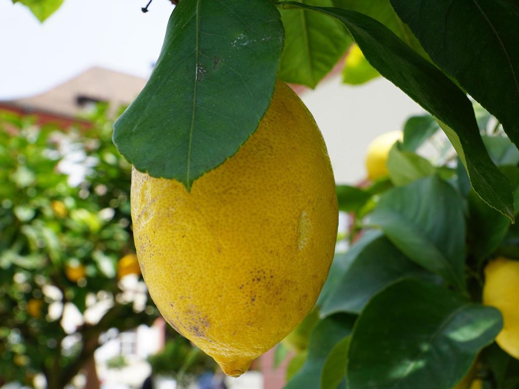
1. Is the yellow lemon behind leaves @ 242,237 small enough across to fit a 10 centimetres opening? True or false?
true
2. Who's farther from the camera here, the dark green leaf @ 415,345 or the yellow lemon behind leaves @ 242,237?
the dark green leaf
